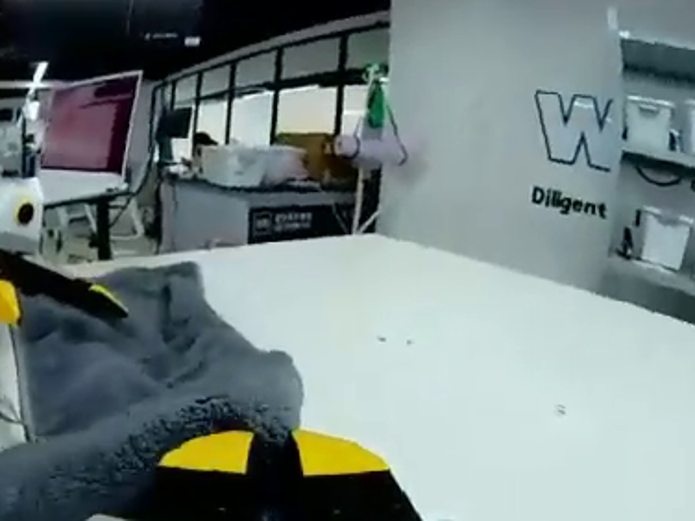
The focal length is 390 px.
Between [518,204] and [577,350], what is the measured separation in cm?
218.0

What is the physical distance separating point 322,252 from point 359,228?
1.856 m

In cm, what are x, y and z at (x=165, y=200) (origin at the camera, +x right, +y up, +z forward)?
(-143.9, 48.0, 284.6)

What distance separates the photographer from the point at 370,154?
231.9 cm

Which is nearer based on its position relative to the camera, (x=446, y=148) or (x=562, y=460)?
(x=562, y=460)

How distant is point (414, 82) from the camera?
2.681m

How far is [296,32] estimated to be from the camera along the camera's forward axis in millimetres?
4030

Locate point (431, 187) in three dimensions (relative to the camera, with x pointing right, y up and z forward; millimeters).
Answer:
(620, 517, 2759)

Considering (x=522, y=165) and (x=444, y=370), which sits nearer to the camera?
(x=444, y=370)

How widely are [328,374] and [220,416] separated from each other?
0.271m

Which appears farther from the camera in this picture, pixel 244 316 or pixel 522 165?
pixel 522 165

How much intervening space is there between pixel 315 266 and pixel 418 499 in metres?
0.568

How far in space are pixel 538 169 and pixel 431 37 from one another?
1.220 meters

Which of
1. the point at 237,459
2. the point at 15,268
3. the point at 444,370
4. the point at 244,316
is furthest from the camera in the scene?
the point at 244,316

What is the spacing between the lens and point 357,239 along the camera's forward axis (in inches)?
43.20

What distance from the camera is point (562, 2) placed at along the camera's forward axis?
1930 millimetres

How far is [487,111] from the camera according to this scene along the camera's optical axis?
8.014ft

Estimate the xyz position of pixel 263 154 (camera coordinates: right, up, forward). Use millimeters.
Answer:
(-513, 665, 2338)

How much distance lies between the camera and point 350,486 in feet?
0.262

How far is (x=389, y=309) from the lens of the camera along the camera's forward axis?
1.910 ft

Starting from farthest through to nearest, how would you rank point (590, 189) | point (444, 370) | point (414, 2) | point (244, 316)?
point (414, 2) > point (590, 189) > point (244, 316) > point (444, 370)

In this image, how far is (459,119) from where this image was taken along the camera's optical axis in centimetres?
256.3

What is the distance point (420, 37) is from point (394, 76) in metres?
0.378
